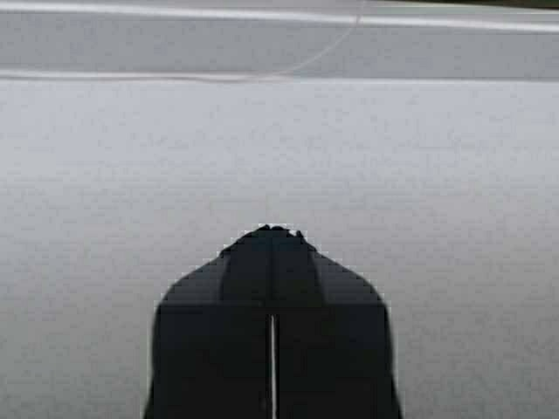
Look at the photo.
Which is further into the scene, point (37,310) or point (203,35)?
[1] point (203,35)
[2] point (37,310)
[1]
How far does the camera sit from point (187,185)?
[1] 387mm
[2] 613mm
[2]
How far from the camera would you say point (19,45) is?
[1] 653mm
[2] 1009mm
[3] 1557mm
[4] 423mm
[1]
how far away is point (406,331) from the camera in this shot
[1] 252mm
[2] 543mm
[2]
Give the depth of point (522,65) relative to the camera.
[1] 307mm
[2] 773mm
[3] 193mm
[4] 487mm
[2]
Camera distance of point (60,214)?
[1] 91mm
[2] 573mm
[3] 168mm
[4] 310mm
[2]
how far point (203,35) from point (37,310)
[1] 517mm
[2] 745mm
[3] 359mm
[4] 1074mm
[3]
